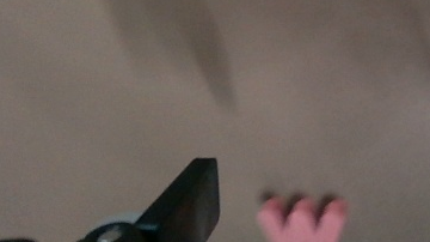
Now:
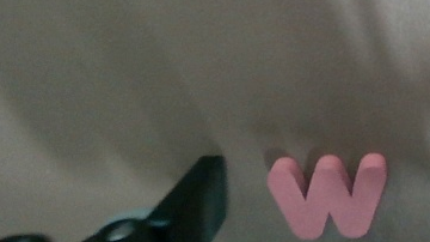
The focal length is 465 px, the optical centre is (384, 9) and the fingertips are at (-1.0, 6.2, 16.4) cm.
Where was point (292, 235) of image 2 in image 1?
out of view
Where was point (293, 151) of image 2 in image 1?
[279, 192]
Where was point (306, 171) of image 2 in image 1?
[287, 210]
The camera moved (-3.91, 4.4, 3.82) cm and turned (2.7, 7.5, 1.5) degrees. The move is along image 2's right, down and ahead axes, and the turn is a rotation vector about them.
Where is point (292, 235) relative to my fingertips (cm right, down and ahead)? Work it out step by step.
In image 1: out of view, so can't triangulate
Depth ≈ 15.0 cm
Right of the camera = (x − centre x) × depth ÷ focal length = (292 − 384) × 15.0 ÷ 465 = -3.0 cm
Down from the camera = (y − centre y) × depth ÷ focal length = (235 − 9) × 15.0 ÷ 465 = 7.3 cm
Offset = (right, down, depth) − fingertips = (-3.0, 7.3, 15.0) − (-1.0, 6.2, 16.4) = (-2.0, 1.1, -1.4) cm
Between the fingers? maybe
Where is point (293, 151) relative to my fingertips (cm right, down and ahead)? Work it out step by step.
In image 1: (279, 192)
Lens distortion: small
Without the rotation = (279, 192) rotated by (-2.7, -7.5, -1.5) degrees = (215, 229)
Shift in x = 215 − 293 = -78 px
Pixels from centre = 215 − 384 = -169 px
Depth = (focal length × move right − pixels from centre × move ahead) ÷ shift = (465 × (-3.91) − (-169) × 3.82) ÷ (-78) = (-1818.15 − (-645.58)) ÷ (-78) = -1172.57 ÷ (-78) = 15.0 cm
Right of the camera = (x − centre x) × depth ÷ focal length = (293 − 384) × 15.0 ÷ 465 = -2.9 cm
Down from the camera = (y − centre y) × depth ÷ focal length = (151 − 9) × 15.0 ÷ 465 = 4.6 cm
Offset = (right, down, depth) − fingertips = (-2.9, 4.6, 15.0) − (-1.0, 6.2, 16.4) = (-1.9, -1.6, -1.4) cm
Between the fingers? maybe
